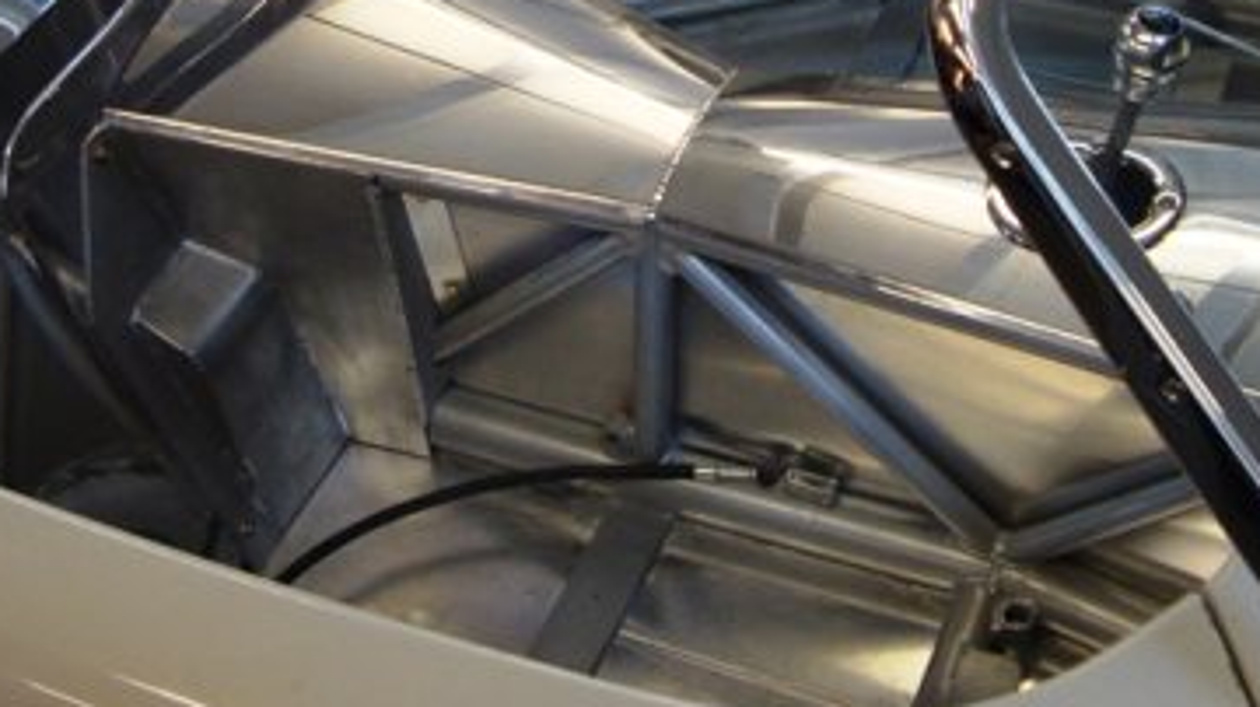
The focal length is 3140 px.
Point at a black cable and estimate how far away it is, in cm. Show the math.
Pixel: (488, 488)
Endpoints: (278, 575), (712, 474)
Size in pixels = √((712 - 278)² + (575 - 474)²) = 446 px
Real size ≈ 32.4 cm
Depth = focal length × real size / size in pixels = 3140 × 32.4 / 446 = 228.1 cm
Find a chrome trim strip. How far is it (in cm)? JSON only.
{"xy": [1114, 257], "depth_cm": 162.8}
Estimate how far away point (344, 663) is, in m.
1.741
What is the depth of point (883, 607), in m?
2.227
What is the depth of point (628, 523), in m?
2.312
